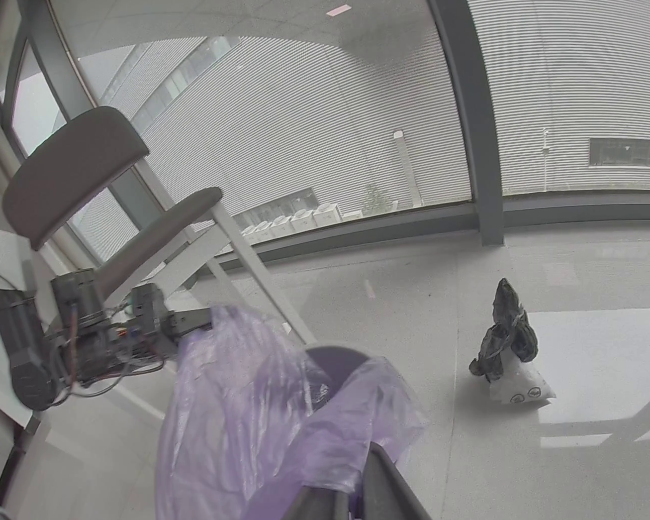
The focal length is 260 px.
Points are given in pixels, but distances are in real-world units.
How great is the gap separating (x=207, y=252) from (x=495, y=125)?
609 mm

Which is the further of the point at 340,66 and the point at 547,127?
the point at 340,66

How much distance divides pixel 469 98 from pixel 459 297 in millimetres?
431

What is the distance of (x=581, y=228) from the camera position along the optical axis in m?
0.52

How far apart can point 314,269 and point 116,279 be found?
2.090 feet

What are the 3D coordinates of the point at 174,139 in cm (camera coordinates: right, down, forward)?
(-61.5, -50.9, 98.3)

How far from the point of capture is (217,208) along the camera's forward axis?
41.6 centimetres

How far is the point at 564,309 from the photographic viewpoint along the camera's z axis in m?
0.39

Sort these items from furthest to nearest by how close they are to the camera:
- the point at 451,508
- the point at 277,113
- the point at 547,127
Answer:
the point at 277,113 → the point at 547,127 → the point at 451,508

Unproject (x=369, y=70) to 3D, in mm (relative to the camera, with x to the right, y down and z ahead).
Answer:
(106, -514, 633)

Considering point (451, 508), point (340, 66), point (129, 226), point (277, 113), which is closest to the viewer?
point (451, 508)

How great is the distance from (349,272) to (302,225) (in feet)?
1.08

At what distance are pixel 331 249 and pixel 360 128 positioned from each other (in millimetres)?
414

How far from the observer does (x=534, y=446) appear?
251 millimetres

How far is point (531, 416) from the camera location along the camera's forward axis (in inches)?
11.34

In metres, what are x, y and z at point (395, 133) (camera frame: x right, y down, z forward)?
(0.194, -0.366, 0.713)

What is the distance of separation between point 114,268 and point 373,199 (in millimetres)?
736

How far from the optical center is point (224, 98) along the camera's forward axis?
2.683ft

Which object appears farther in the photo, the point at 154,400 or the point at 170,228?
the point at 154,400

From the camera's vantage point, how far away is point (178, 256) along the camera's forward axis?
383mm

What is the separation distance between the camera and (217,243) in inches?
16.55

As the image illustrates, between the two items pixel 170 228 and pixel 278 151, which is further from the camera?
pixel 278 151

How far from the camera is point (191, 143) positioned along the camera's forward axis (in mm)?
970
